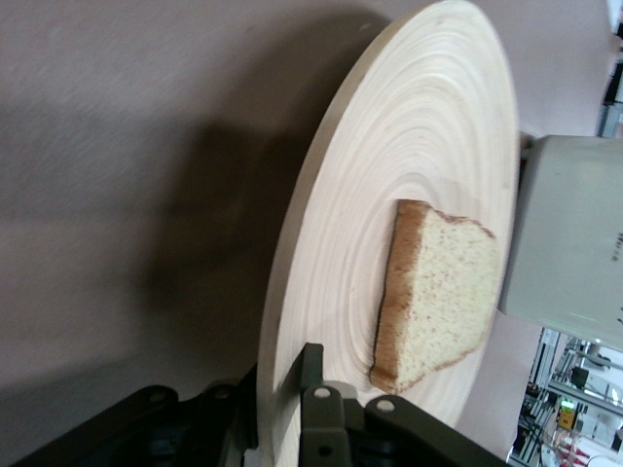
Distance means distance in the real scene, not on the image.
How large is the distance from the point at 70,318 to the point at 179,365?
4.9cm

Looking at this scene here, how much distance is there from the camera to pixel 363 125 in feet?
0.574

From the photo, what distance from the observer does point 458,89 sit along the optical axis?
0.225m

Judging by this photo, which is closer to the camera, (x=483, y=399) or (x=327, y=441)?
(x=327, y=441)

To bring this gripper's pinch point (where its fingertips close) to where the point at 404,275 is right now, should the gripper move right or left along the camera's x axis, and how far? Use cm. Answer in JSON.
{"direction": "right", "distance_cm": 6.4}

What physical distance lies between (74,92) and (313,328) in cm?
13.1

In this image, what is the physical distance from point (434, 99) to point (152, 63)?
0.156 m

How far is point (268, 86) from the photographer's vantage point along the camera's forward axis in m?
0.153

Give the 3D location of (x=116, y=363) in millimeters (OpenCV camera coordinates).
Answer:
(-69, 44, 130)

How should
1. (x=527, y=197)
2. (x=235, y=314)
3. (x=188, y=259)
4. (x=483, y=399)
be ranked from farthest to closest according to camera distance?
(x=483, y=399), (x=527, y=197), (x=235, y=314), (x=188, y=259)

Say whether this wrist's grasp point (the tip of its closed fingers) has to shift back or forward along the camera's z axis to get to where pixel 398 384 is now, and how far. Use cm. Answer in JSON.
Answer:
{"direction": "forward", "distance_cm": 7.1}

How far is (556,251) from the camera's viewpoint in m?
0.458

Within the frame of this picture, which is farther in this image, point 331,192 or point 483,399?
point 483,399

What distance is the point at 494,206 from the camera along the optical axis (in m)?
0.319

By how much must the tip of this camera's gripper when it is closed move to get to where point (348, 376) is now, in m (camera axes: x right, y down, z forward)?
(0.031, 0.020, 0.059)

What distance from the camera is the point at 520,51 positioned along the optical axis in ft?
1.270

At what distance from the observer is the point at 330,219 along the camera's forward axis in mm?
179

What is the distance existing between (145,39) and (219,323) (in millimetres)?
109

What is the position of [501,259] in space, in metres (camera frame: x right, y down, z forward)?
(0.181, 0.021, 0.362)

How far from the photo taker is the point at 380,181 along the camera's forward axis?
0.676 ft

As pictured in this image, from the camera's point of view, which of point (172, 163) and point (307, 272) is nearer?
point (172, 163)

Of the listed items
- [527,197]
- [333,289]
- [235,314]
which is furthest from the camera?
[527,197]

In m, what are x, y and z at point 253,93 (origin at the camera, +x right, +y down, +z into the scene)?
(-0.024, -0.057, 0.149)

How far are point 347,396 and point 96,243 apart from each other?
0.095m

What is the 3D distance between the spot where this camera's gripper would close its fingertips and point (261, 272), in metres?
0.049

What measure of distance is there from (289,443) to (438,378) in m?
0.200

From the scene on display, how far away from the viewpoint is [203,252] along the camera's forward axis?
0.148 meters
